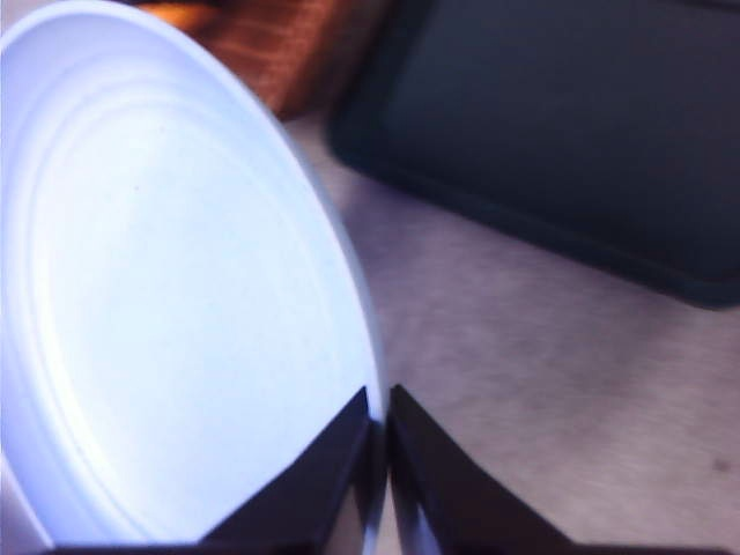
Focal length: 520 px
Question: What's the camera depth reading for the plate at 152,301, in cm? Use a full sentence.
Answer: In camera coordinates, the plate at 152,301 has a depth of 17.4 cm.

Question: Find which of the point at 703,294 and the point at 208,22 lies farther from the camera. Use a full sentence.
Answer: Of the pair the point at 703,294 and the point at 208,22, the one farther out is the point at 208,22.

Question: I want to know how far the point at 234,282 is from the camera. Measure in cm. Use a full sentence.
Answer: The picture puts the point at 234,282 at a depth of 15.1 cm.

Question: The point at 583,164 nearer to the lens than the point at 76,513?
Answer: no

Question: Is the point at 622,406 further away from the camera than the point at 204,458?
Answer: yes

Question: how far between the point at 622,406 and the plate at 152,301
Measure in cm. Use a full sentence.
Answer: The plate at 152,301 lies at a distance from the point at 622,406 of about 21.7 cm.

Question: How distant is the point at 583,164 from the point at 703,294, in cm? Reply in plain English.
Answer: Straight-line distance, the point at 703,294 to the point at 583,164: 8.9 cm.

